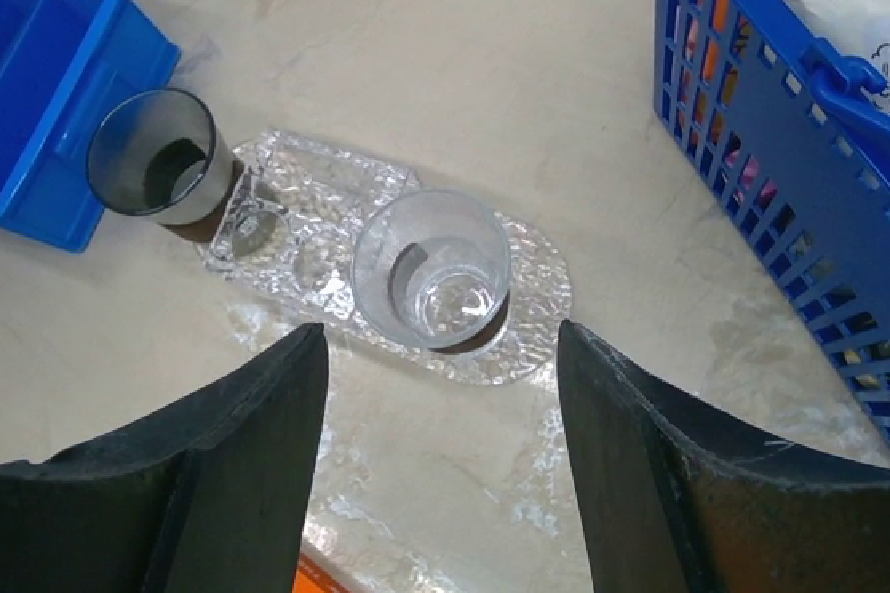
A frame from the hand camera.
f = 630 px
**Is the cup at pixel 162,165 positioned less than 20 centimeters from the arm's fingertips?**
no

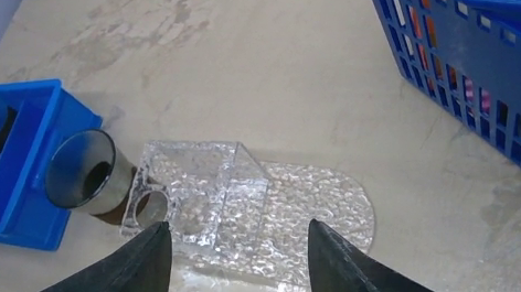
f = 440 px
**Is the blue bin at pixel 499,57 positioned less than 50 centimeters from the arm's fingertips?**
yes

